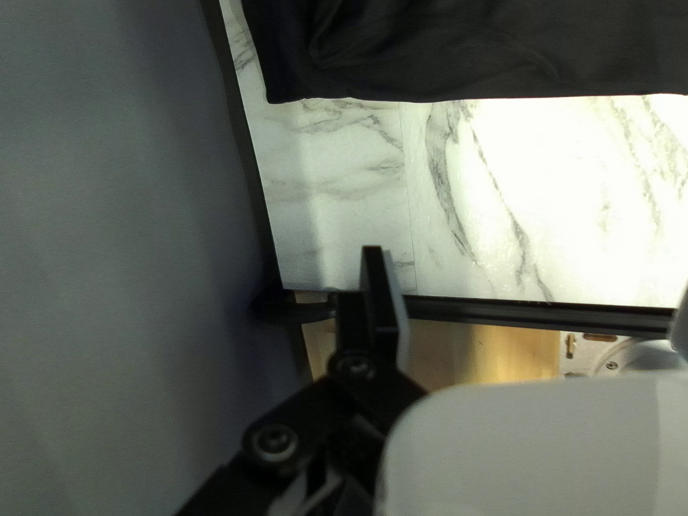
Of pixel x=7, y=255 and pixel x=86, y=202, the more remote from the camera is pixel x=86, y=202.
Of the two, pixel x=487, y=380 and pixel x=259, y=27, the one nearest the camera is pixel x=259, y=27.
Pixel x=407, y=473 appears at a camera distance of 2.6 inches.
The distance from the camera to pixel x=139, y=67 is 16.3 inches.
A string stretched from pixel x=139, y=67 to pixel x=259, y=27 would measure 4.4 inches.
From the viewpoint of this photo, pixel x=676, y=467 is 2.6 inches away.
